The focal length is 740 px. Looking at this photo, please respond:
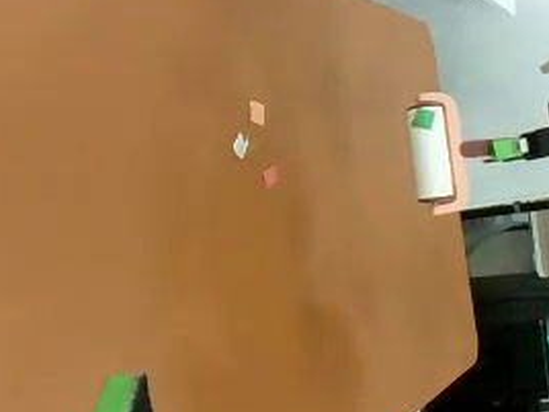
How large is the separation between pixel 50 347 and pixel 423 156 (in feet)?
1.500

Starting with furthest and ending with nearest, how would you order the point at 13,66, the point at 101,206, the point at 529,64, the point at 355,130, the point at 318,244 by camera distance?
1. the point at 529,64
2. the point at 355,130
3. the point at 318,244
4. the point at 101,206
5. the point at 13,66

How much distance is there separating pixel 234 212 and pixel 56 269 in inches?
8.86

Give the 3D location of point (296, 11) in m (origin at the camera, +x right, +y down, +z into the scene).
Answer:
(0.023, -0.228, 0.852)

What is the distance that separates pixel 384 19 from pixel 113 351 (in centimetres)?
71.8

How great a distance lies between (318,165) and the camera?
0.843m

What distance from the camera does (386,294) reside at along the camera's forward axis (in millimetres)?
944

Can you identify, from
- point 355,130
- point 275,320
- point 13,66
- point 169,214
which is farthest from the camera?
point 355,130

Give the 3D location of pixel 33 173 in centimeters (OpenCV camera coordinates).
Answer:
(-16.8, -2.2, 50.1)

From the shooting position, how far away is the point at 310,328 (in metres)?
0.778

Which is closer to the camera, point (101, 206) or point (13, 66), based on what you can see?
point (13, 66)

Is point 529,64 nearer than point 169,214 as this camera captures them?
No

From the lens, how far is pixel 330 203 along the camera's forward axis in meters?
0.856

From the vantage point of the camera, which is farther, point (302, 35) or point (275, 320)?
point (302, 35)

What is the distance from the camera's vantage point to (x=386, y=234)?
3.178ft

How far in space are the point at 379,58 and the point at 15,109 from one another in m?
0.647

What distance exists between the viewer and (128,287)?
1.852ft

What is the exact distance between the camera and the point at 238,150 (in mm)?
713

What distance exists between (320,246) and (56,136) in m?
0.378

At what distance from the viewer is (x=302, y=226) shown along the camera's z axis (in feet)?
2.612

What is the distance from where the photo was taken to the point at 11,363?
0.461m

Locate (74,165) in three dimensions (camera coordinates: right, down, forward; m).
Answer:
(-0.148, -0.029, 0.537)

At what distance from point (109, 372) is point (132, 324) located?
0.045 m
